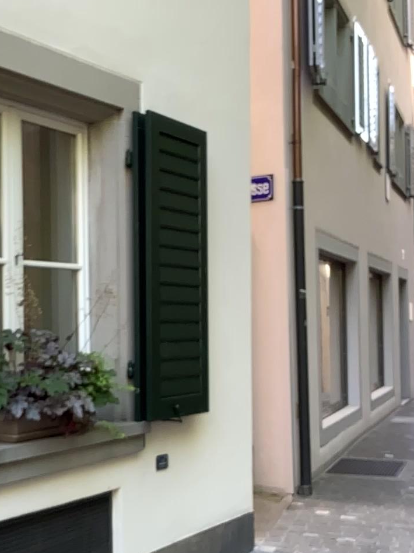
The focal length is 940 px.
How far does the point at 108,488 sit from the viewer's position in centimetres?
443

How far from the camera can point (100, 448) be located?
4181 mm

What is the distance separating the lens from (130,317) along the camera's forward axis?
4.56 m

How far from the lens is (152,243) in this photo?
15.1ft

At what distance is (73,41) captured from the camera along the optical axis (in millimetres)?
4249

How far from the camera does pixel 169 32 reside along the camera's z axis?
5.02 metres

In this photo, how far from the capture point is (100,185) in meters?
4.59

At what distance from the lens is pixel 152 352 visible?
4577 mm

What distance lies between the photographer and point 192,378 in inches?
191
